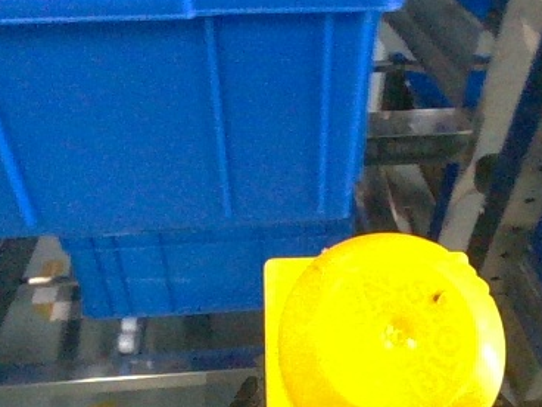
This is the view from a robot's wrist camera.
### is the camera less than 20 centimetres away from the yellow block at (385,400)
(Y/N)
Y.

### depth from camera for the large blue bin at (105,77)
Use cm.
Approximately 36.5 centimetres.

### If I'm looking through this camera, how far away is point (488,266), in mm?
Approximately 651 millimetres.

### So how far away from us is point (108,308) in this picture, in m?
Approximately 0.903 metres.

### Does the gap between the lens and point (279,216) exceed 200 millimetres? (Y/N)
Y.

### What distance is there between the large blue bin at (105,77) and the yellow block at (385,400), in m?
Approximately 0.331 metres.

